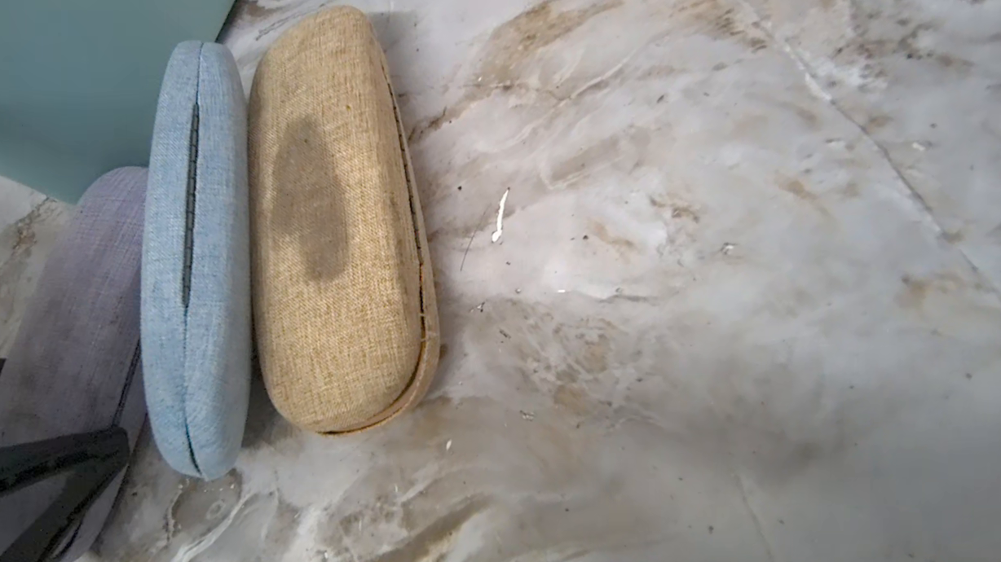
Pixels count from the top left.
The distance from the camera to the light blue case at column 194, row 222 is 18.1 cm.
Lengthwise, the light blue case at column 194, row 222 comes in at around 14.3 cm.
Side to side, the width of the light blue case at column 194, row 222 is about 3.7 cm.
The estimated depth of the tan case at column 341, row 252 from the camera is 17.8 cm.
